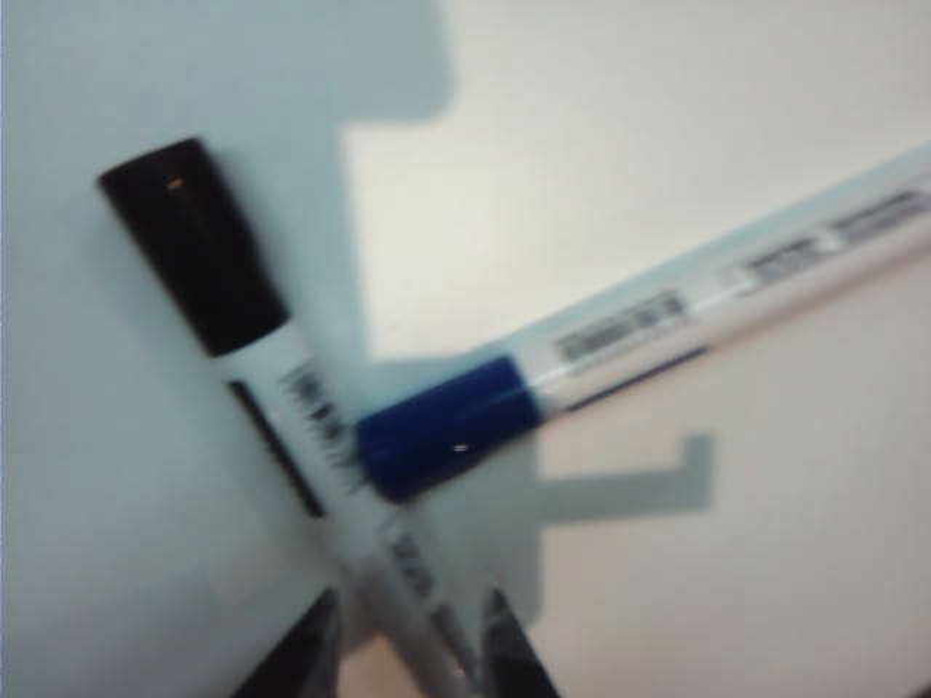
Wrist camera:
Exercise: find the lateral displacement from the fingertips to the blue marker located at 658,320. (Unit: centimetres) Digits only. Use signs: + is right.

4.1

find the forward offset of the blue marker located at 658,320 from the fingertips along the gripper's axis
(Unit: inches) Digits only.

1.6

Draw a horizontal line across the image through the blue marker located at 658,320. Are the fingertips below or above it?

below

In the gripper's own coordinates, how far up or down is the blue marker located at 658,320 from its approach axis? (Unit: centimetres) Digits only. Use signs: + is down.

-2.8

